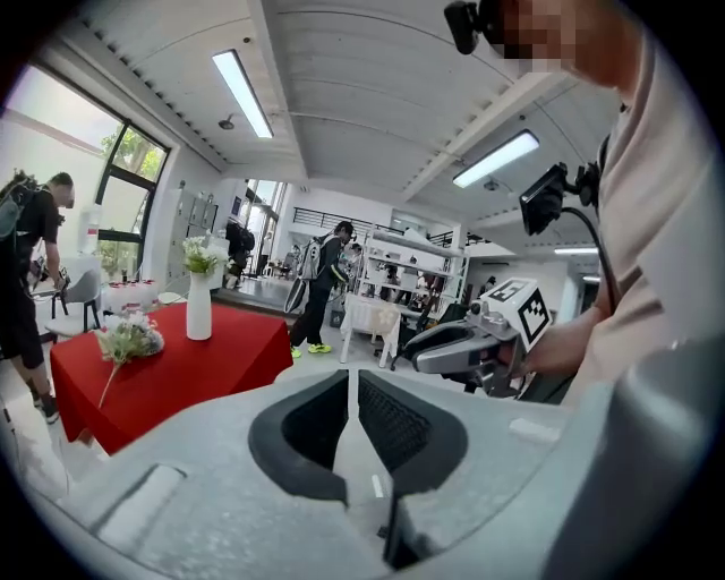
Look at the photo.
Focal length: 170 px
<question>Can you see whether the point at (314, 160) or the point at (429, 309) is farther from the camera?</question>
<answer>the point at (314, 160)</answer>
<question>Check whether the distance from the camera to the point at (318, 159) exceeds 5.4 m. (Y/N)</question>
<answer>N</answer>
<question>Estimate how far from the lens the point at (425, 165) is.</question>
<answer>around 2.20 m</answer>
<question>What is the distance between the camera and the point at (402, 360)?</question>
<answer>around 2.33 m</answer>
